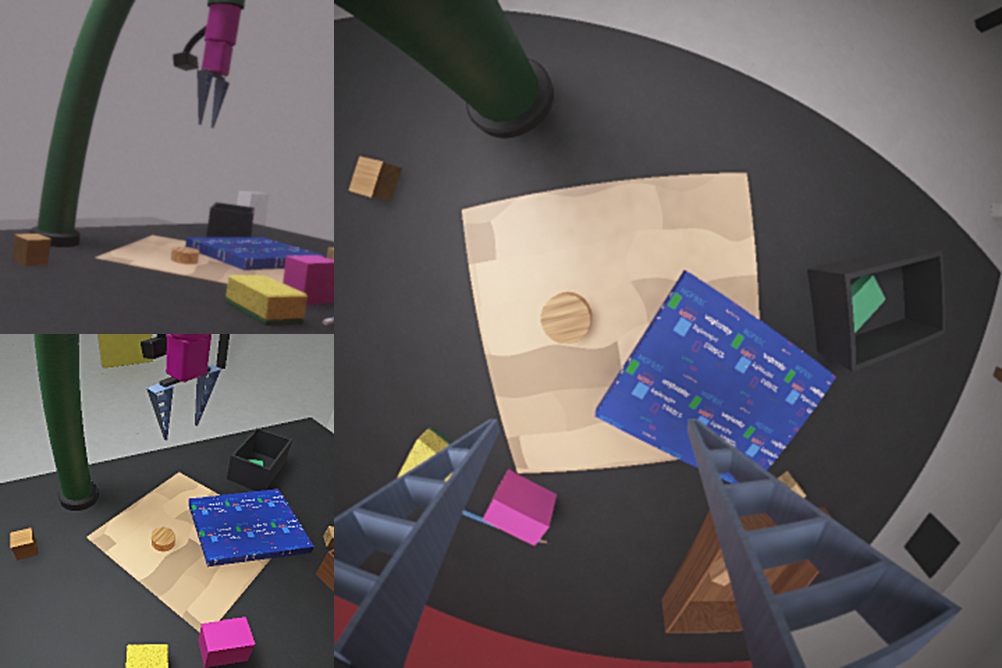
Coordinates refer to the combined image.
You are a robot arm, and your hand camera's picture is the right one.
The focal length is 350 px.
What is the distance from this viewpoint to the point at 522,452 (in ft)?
1.195

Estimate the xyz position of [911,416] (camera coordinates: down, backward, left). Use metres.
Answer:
(0.124, -0.435, -0.378)

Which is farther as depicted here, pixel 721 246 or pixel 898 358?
pixel 898 358

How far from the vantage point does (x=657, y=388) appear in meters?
0.343

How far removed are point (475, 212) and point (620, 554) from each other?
47.3cm

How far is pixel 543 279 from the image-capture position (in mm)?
323

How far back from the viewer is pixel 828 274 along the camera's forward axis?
316 millimetres

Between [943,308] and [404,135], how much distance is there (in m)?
0.638

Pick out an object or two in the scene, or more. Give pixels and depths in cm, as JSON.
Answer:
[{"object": "cube", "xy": [375, 178], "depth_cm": 23.6}, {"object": "box", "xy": [713, 379], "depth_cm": 34.8}, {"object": "block", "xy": [521, 508], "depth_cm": 32.6}, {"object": "cylinder", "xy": [566, 317], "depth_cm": 31.5}]

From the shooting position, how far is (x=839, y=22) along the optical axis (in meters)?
0.965

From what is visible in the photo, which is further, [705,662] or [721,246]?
[705,662]

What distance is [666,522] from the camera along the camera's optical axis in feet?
1.362

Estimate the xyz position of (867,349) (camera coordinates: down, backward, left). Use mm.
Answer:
(16, -339, -219)

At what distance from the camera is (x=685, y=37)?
36.93 inches

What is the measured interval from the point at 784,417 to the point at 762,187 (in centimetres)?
25.0

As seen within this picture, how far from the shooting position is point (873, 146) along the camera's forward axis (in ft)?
3.661

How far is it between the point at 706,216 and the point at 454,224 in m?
0.259
